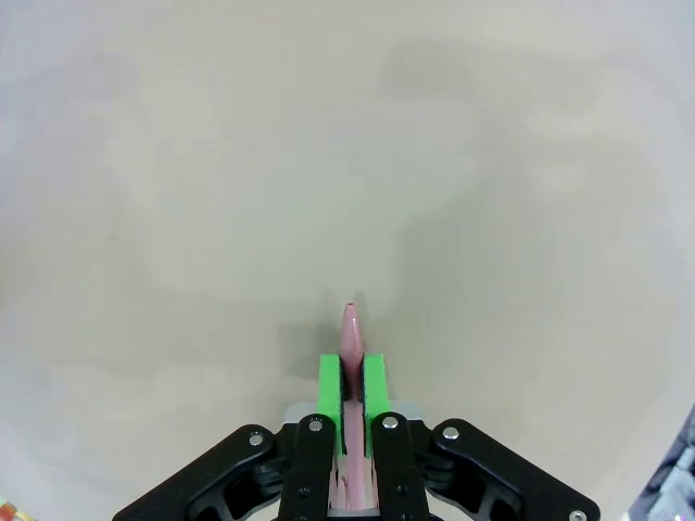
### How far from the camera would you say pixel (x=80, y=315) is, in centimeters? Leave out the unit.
17.7

